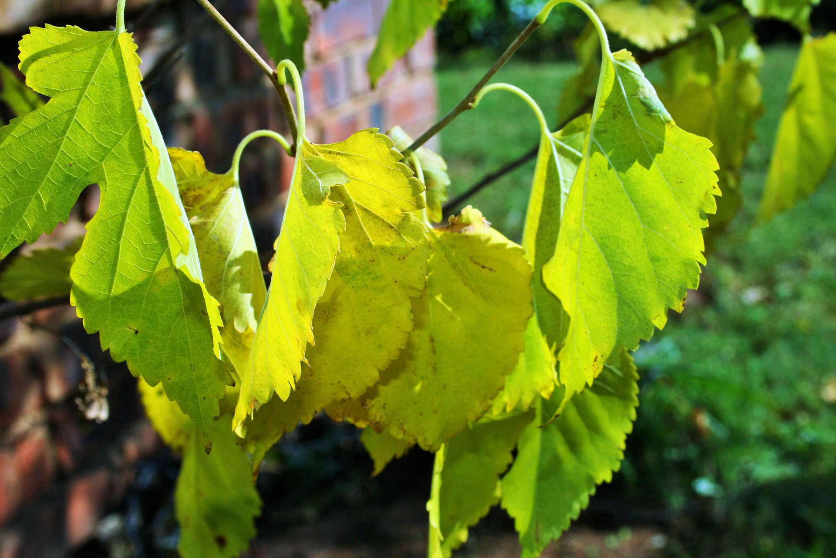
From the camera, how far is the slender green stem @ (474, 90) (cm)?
Somewhere near 33.0 centimetres.

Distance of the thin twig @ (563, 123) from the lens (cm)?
Approximately 45.2 centimetres.

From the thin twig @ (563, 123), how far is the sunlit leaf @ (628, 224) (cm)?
14.6 centimetres or so.

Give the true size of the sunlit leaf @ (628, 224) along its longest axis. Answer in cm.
I'd say 8.6 centimetres.

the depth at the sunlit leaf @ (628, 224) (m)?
It's 0.313 metres away.

